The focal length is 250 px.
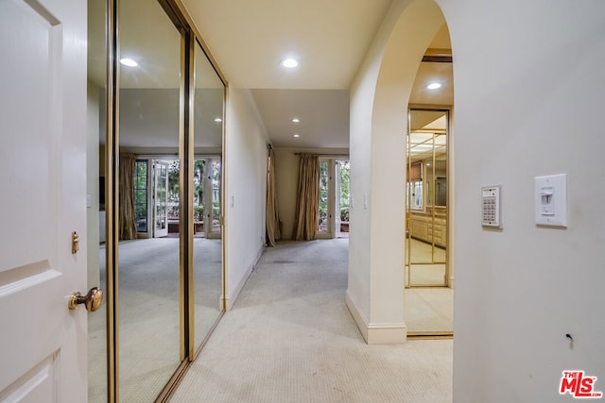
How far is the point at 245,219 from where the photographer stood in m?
3.42

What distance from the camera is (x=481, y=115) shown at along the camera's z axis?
2.68 ft

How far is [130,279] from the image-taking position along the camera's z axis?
1572mm

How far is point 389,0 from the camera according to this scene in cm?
156

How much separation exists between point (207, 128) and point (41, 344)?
203 centimetres

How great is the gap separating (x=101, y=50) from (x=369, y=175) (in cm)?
176

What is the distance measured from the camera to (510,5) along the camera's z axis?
692mm

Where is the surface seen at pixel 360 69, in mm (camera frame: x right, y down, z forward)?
(529, -1204, 2305)

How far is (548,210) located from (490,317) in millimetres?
394

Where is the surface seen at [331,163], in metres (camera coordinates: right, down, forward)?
(0.81, -1.07, 7.16)

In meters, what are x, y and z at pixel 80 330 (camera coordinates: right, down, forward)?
(-0.65, 0.38, 0.74)

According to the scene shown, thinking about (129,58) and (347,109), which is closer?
(129,58)

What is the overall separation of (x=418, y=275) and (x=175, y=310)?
11.0 feet

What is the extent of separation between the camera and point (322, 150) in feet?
23.2

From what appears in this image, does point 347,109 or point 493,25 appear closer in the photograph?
point 493,25

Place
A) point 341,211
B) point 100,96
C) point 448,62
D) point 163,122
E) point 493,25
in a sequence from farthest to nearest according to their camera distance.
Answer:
point 341,211, point 448,62, point 163,122, point 100,96, point 493,25

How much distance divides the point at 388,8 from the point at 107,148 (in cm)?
179

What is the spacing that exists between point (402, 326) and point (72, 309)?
6.88 feet

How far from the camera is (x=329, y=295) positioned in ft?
9.94

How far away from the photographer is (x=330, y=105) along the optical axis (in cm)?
386

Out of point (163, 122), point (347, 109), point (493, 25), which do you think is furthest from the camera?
point (347, 109)

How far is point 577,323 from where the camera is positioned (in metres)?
0.53

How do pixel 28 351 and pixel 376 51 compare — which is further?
pixel 376 51
